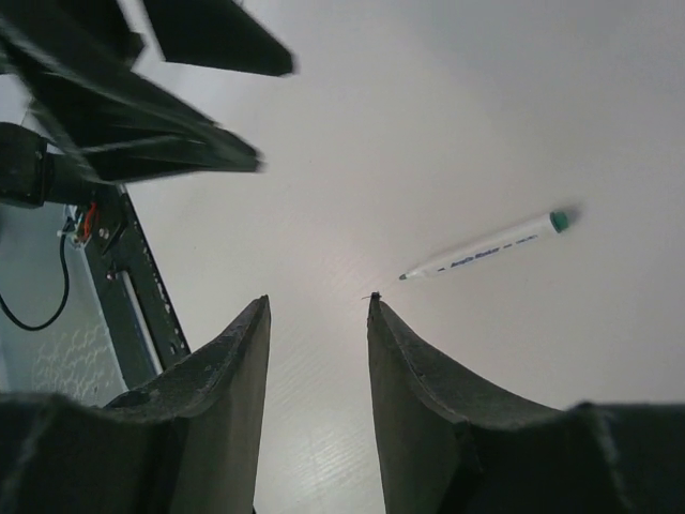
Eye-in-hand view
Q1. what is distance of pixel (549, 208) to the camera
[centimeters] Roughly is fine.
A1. Maybe 27 cm.

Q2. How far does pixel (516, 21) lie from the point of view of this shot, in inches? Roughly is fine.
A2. That's 12 in.

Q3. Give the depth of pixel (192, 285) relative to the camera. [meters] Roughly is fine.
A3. Its depth is about 0.47 m.

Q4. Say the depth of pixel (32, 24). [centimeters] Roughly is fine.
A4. Somewhere near 15 cm.

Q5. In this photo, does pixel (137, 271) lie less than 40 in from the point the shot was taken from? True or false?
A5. True

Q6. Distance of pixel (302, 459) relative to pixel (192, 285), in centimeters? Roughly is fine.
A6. Best guess: 21 cm.

